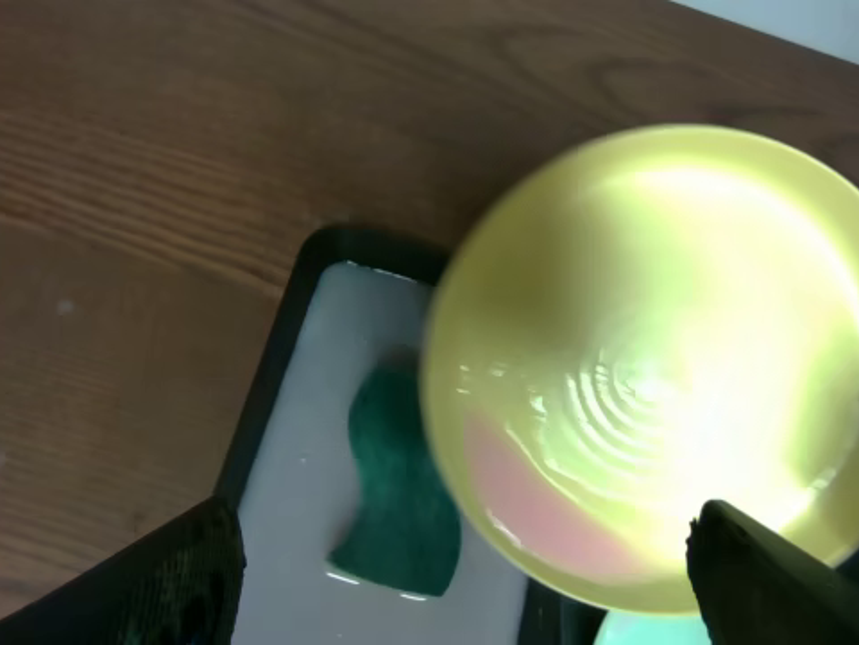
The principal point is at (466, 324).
Input: Give the position of the green sponge in the camera frame (x right, y down, z forward), in mm.
Output: (-37, 121, 306)
